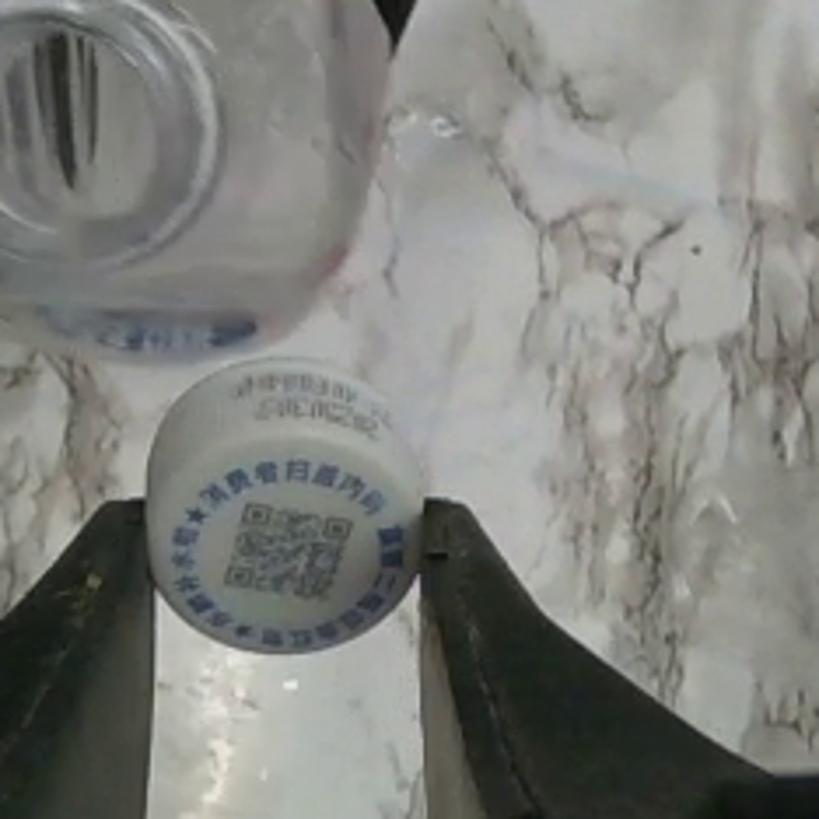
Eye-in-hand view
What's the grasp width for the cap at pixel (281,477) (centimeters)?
2.7 cm
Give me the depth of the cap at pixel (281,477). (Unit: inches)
5.2 in
